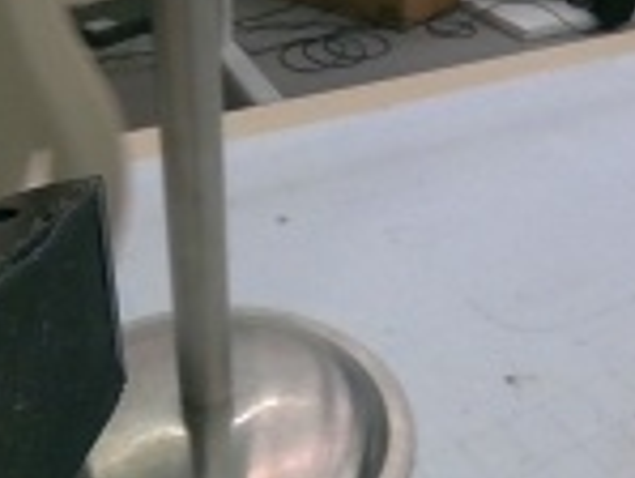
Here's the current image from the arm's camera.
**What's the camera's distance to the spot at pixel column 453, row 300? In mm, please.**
420

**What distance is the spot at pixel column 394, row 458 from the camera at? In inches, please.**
13.2

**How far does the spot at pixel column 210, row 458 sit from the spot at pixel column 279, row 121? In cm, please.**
29.2

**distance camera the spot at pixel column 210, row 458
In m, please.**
0.328

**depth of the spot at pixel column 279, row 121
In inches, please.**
22.8

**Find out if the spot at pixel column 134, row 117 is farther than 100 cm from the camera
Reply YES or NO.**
YES.

